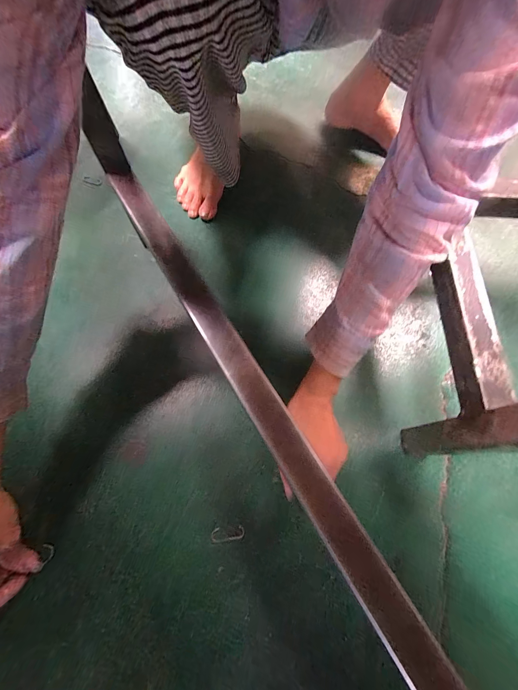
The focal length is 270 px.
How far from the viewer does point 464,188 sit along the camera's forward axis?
20.5cm

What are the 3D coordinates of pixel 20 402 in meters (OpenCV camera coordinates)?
(-0.218, 0.053, 0.250)

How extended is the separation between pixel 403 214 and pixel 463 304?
0.105 m

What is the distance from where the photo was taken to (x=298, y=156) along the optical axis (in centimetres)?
51.7

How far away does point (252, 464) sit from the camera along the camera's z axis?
33.2cm

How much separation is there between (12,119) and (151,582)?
0.411 metres

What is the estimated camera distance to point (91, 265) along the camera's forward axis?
423mm

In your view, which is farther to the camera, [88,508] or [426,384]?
[426,384]

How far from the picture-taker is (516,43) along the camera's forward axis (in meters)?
0.149

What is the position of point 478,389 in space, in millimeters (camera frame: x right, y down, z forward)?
(187, 38, 233)

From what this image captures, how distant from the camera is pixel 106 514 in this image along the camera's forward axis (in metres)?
0.310

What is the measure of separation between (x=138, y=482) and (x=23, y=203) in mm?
294

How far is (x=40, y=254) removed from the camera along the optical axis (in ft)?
0.672

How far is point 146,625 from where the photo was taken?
0.944 ft

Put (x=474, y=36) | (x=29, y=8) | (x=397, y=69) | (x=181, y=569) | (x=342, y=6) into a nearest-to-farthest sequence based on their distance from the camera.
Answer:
(x=29, y=8) < (x=474, y=36) < (x=342, y=6) < (x=181, y=569) < (x=397, y=69)

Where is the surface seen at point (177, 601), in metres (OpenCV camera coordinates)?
(-0.087, 0.274, 0.291)

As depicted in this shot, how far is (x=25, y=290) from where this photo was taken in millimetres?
211

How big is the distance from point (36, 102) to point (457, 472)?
1.618ft

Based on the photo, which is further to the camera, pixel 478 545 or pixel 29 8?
pixel 478 545

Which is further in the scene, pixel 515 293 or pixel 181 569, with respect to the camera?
pixel 515 293

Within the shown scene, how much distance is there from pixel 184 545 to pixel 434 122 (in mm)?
445

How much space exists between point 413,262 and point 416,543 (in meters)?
0.303

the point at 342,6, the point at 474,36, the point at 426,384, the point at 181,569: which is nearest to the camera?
the point at 474,36
